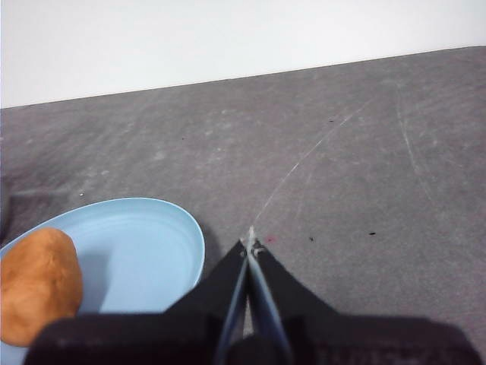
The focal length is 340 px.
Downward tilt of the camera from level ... 33 deg
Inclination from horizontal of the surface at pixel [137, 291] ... 1 deg
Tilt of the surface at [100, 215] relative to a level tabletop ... 49 deg
